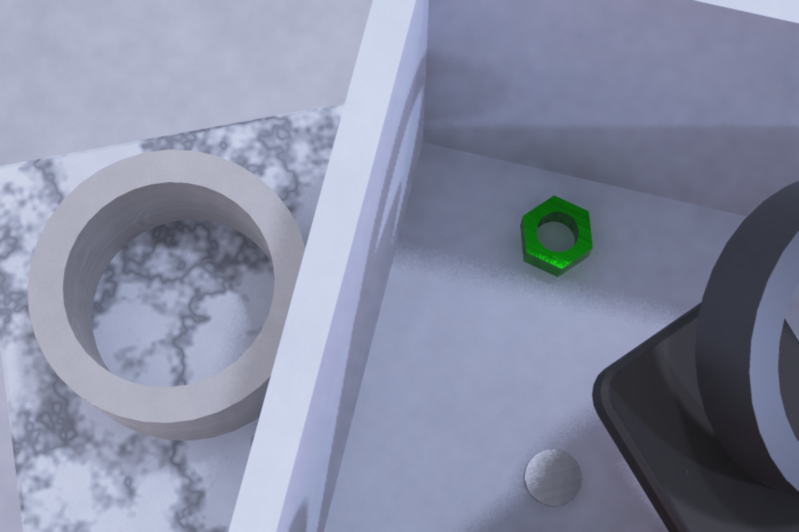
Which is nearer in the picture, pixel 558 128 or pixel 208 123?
pixel 558 128

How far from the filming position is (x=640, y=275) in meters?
0.539

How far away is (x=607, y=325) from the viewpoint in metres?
0.534

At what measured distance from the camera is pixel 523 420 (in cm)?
52.4

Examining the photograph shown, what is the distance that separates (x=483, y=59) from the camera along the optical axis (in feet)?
1.512

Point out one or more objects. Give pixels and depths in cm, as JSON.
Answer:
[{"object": "nut", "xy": [562, 215], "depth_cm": 53.5}]

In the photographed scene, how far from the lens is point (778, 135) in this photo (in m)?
0.462

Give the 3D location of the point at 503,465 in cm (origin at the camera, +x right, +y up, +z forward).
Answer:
(4.0, -7.6, 52.0)

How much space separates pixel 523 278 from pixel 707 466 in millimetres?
165

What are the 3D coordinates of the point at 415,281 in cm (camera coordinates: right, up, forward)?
(0.6, -0.6, 53.8)

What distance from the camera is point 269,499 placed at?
0.352 metres

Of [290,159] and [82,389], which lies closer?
[82,389]

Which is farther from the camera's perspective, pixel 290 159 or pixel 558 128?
pixel 290 159

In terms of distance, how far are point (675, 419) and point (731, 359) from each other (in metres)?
0.034

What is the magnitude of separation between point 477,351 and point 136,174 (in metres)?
0.146

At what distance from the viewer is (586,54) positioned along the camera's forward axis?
0.438 m

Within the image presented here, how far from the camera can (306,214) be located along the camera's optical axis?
0.548 meters

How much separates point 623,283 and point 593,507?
88mm
